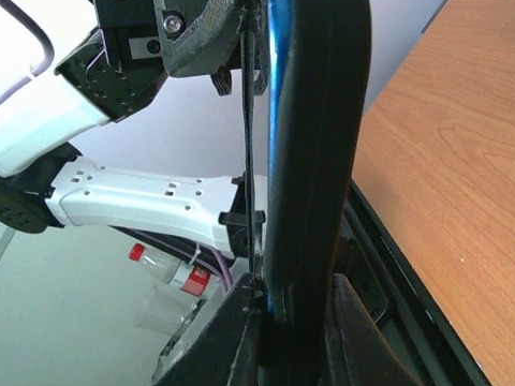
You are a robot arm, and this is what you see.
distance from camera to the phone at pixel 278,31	5.8 cm
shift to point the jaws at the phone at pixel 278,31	Left by 0.3 cm, up by 6.1 cm
